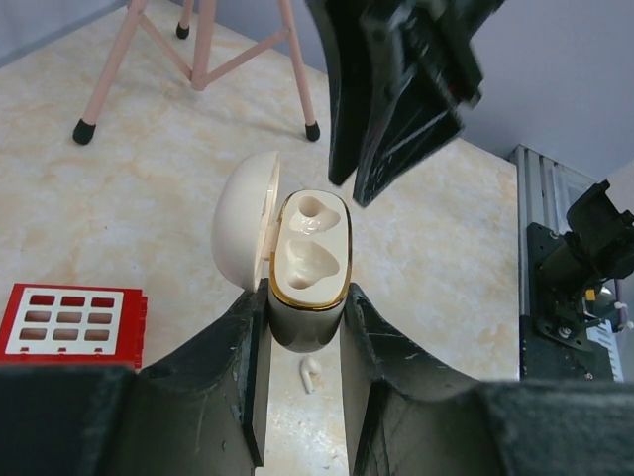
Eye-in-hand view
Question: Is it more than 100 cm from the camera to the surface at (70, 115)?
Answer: Nope.

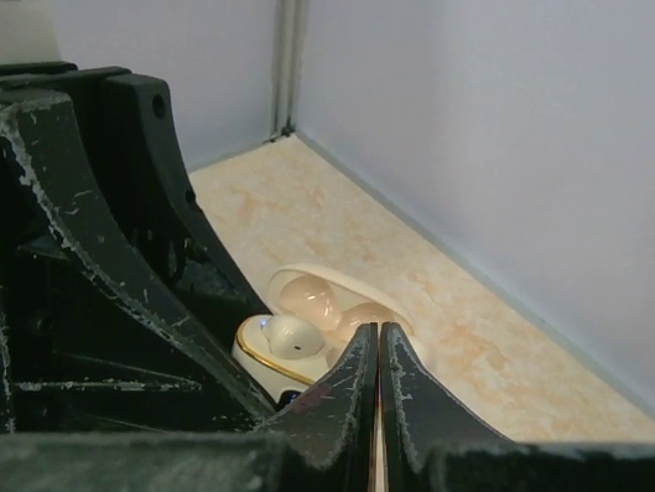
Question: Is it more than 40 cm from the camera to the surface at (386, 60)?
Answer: Yep.

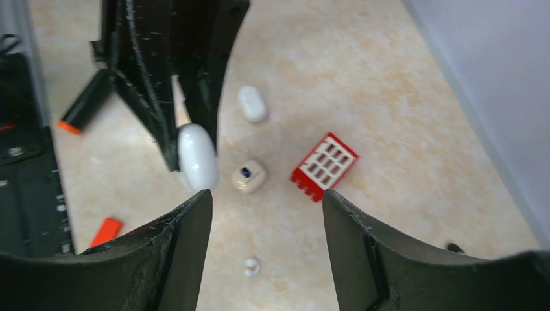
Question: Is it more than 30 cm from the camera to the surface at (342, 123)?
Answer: Yep.

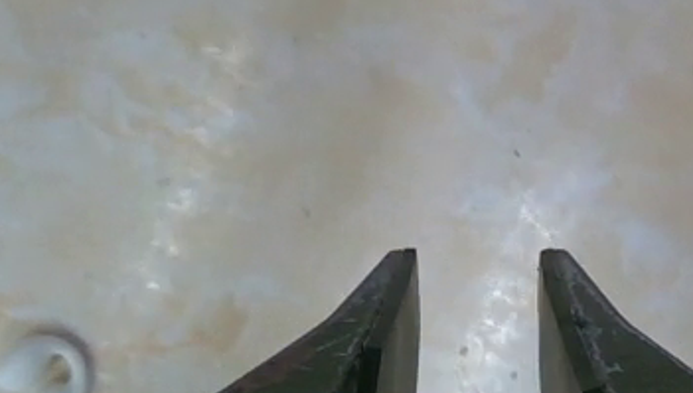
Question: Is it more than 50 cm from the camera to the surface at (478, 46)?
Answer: Nope.

